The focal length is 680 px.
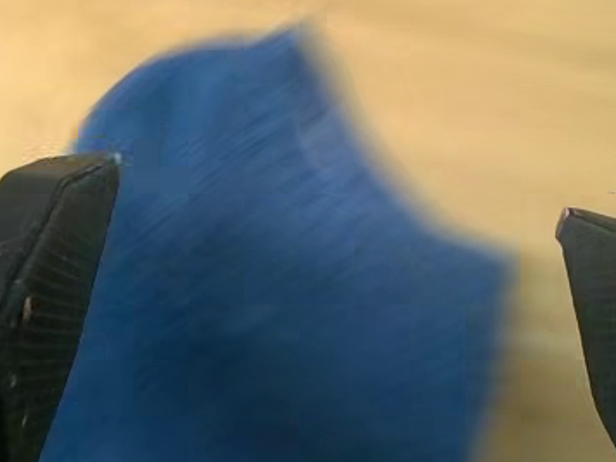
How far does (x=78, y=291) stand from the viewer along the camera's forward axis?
0.08 m

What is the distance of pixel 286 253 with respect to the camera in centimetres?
12.3

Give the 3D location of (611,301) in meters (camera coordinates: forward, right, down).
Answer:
(0.092, 0.040, 0.009)

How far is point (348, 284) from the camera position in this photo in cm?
12.2

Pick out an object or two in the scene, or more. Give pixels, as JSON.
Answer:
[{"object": "sock", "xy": [263, 322]}]

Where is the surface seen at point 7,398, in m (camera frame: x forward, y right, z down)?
(0.065, -0.028, 0.016)

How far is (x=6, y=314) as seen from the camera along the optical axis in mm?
63

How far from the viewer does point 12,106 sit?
143 millimetres

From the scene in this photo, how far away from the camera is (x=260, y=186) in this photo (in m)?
0.13

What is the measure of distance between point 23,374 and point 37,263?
11 millimetres

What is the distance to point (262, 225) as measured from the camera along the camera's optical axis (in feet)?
0.41

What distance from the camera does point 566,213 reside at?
109 mm
